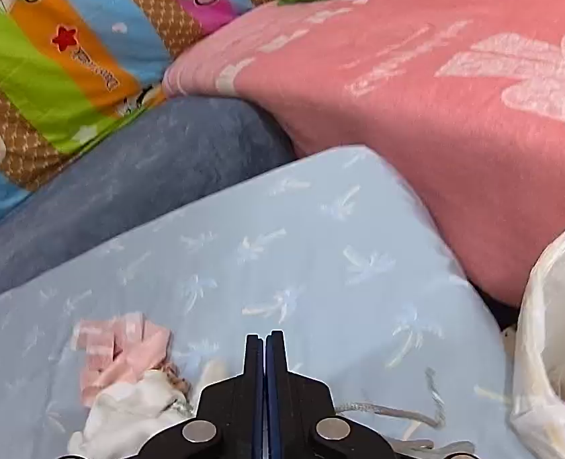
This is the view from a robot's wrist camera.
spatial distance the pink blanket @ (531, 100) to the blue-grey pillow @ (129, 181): 0.657 m
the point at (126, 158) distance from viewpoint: 0.831 m
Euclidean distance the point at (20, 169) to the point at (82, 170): 0.168 m
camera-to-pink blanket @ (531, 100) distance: 0.356 m
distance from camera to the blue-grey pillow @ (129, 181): 0.732 m
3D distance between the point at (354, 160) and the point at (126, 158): 0.548 m
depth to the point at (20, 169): 0.864 m
